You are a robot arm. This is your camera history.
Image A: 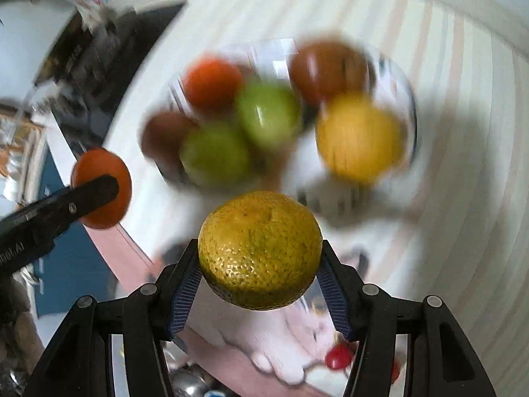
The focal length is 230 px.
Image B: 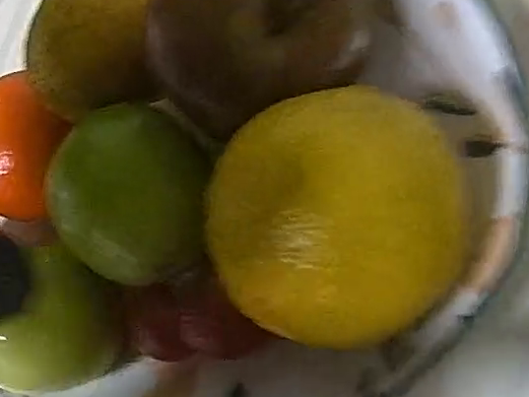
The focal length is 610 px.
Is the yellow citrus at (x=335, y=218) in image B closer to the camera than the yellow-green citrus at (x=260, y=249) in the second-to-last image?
No
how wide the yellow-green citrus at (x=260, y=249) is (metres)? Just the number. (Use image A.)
0.05
